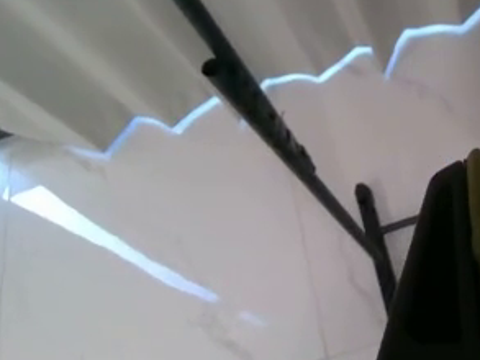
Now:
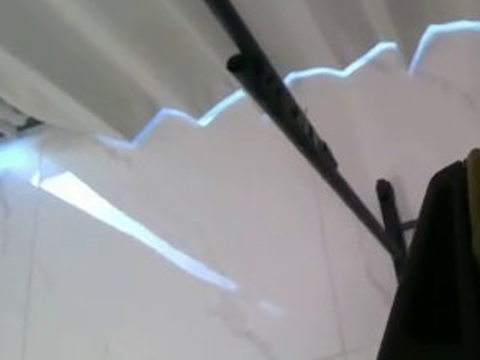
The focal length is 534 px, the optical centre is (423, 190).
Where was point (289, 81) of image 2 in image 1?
[265, 86]
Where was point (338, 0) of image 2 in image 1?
[312, 6]
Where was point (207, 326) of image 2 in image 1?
[187, 336]
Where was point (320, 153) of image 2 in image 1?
[298, 157]
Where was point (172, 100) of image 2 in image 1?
[146, 109]
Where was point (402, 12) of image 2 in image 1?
[377, 16]
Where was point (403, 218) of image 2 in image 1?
[383, 222]
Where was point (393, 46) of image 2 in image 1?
[369, 51]
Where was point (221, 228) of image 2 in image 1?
[200, 237]
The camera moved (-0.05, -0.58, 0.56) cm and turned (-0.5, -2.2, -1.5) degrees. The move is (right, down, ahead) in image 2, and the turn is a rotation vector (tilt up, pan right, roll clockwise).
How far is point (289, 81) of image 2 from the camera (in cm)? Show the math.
In image 1: (265, 86)
Lens distortion: small
With the camera's turn undone = (265, 86) rotated by (0.5, 2.2, 1.5) degrees = (290, 78)
Parallax in y = 78 - 81 = -3 px, too small to triangulate
Depth by eye ≈ 149.1 cm
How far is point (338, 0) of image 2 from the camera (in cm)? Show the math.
In image 1: (312, 6)
Lens distortion: small
With the camera's turn undone = (312, 6) rotated by (0.5, 2.2, 1.5) degrees = (338, 0)
Parallax in x = 338 - 338 = 0 px, too small to triangulate
Depth by eye ≈ 130.2 cm
